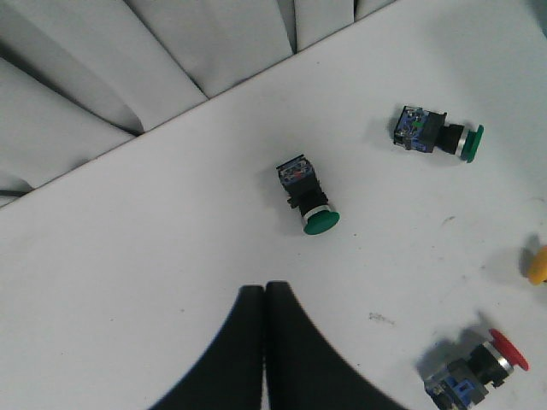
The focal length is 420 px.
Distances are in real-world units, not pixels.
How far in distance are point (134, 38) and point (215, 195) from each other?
0.626 ft

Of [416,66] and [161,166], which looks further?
[161,166]

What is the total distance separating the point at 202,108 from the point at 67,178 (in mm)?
193

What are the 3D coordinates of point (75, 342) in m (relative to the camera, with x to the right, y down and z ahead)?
(-0.221, 0.175, 0.471)

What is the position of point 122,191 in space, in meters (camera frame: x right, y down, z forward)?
(-0.184, 0.007, 0.512)

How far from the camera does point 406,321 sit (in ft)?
1.312

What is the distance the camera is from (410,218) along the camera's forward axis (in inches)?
16.73

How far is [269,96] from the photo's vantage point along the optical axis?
19.74 inches

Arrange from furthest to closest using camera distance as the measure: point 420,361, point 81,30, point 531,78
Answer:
point 531,78 > point 420,361 > point 81,30

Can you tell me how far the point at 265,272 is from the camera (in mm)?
446

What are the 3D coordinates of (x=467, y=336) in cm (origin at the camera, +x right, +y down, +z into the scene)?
(17.6, 13.6, 38.4)

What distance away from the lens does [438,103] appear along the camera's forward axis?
1.483 ft

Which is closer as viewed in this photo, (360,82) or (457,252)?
(457,252)

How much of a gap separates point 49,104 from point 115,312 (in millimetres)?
232

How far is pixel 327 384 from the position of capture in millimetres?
65

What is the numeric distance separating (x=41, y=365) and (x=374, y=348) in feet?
1.201

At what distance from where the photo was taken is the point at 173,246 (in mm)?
477

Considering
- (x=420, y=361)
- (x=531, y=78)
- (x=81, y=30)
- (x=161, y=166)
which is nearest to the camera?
(x=81, y=30)

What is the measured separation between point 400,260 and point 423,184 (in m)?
0.082

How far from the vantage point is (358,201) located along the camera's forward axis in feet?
1.450

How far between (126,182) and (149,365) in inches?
8.33

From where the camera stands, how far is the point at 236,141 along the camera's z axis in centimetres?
49.6

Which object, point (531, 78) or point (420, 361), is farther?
point (531, 78)
